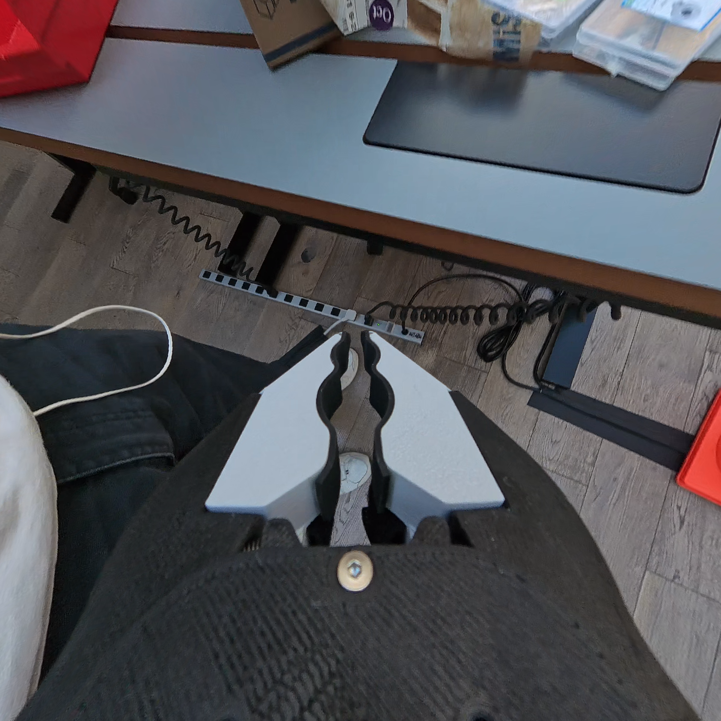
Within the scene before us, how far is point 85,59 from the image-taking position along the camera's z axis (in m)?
0.375

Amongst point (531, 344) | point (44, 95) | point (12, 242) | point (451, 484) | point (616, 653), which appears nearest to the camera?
point (616, 653)

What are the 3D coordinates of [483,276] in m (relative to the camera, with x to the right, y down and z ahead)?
(0.405, -0.276, 0.996)

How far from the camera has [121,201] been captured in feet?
4.703

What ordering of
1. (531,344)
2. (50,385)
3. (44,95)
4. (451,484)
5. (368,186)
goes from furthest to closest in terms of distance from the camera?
(531,344) → (44,95) → (368,186) → (50,385) → (451,484)

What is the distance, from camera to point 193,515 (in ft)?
0.204

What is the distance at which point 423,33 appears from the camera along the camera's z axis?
280mm

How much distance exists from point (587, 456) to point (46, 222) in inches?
98.37

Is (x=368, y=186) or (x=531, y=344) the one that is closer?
(x=368, y=186)

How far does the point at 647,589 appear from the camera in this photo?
0.747 m

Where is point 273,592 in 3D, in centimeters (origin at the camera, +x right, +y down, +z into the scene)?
(-1.4, 3.7, 4.8)

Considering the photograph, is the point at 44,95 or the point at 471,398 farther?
the point at 471,398

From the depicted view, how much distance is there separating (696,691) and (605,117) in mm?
1198

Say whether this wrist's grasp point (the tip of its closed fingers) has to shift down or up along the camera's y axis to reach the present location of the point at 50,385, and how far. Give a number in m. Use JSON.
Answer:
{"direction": "down", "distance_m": 0.030}

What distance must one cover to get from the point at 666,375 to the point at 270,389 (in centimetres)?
113.8

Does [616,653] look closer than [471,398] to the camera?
Yes

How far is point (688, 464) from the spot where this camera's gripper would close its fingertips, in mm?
1053

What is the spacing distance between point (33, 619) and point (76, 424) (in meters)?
0.101

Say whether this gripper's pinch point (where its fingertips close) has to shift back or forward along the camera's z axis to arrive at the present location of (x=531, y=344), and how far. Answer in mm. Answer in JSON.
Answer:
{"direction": "forward", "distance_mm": 768}

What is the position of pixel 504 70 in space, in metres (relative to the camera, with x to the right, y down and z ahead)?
(0.123, -0.248, 0.258)

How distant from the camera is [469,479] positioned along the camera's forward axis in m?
0.069

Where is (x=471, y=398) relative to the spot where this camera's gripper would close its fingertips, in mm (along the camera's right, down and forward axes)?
(343, 130, 775)

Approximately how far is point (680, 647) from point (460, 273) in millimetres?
1098

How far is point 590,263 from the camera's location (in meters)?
0.213

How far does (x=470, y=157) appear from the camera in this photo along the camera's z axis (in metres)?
0.248

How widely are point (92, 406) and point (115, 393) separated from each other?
0.059 feet

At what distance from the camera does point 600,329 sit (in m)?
0.889
